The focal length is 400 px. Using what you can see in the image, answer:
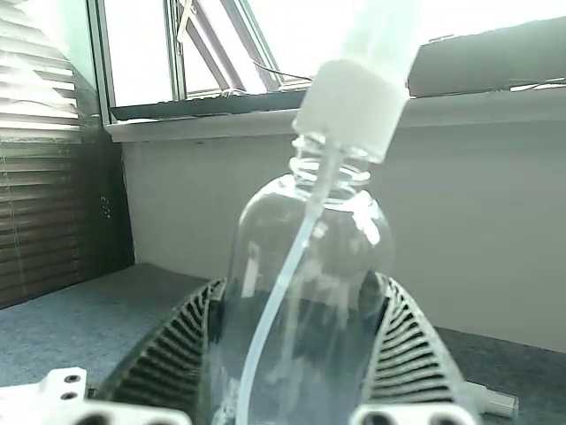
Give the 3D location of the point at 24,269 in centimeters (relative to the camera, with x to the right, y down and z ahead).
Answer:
(-43.4, 9.1, 64.6)

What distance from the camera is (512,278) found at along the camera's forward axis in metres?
0.451

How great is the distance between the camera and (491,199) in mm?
445

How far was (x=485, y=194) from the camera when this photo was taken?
0.447 meters

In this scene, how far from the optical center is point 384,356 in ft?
0.324

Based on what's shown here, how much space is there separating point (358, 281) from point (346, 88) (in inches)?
2.01

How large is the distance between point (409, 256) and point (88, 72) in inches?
25.12

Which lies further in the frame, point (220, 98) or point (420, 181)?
point (220, 98)

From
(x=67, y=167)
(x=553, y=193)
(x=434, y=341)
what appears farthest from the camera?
(x=67, y=167)

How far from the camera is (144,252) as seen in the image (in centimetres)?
81.4

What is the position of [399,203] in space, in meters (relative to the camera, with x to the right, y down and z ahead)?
(0.135, -0.012, 0.506)

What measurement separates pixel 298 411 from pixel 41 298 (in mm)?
653

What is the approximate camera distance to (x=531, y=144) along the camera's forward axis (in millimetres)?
419

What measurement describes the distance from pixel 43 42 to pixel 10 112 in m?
0.130

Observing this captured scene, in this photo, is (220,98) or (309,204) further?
(220,98)

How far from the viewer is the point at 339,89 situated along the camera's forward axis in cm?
9.6

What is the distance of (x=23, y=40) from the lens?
2.044ft
